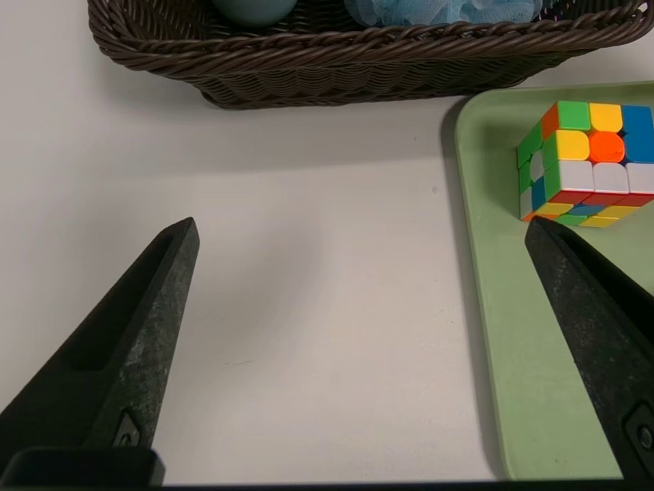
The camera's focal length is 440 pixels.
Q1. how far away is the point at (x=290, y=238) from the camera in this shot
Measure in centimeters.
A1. 29 cm

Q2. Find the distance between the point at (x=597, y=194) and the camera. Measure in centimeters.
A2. 24 cm

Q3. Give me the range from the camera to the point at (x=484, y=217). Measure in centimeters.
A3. 29 cm

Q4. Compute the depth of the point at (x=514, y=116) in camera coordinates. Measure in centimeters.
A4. 31 cm

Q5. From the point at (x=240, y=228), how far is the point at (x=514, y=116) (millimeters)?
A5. 209 mm

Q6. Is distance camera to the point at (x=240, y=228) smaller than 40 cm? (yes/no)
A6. Yes

